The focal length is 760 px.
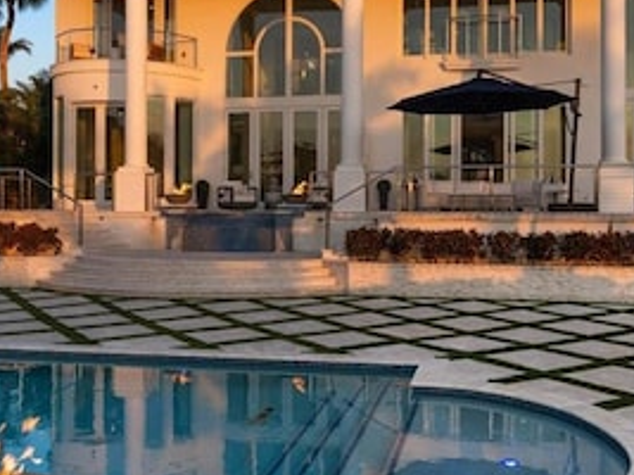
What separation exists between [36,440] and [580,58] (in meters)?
15.5

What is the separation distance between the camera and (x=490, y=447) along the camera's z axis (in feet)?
18.2

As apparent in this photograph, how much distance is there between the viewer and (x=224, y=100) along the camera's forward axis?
771 inches

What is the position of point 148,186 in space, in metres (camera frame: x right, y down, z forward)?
(-3.48, -1.09, 15.97)

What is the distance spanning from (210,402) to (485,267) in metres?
6.66

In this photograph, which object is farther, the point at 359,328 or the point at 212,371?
the point at 359,328

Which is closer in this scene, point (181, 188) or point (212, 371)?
point (212, 371)

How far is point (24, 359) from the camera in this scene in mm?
8519

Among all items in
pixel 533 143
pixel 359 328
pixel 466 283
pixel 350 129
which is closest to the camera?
pixel 359 328

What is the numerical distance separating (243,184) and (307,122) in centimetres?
232

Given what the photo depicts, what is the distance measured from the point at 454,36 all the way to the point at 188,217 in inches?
315

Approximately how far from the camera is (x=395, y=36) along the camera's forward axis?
61.2ft

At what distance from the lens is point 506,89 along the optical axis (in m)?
12.4

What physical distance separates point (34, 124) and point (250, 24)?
1076 cm

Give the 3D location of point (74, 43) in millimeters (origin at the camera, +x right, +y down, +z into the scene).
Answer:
(-6150, -4984, 19511)

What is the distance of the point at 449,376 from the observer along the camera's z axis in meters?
7.03

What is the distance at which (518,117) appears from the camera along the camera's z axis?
17.8 meters

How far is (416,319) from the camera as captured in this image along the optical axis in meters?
10.3

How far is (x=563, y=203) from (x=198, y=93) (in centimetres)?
982

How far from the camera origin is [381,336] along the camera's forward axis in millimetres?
9194

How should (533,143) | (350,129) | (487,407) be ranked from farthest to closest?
1. (533,143)
2. (350,129)
3. (487,407)

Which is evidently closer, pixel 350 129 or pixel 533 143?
pixel 350 129

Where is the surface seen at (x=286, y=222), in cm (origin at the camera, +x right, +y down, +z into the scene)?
(-57, -33, 1493)
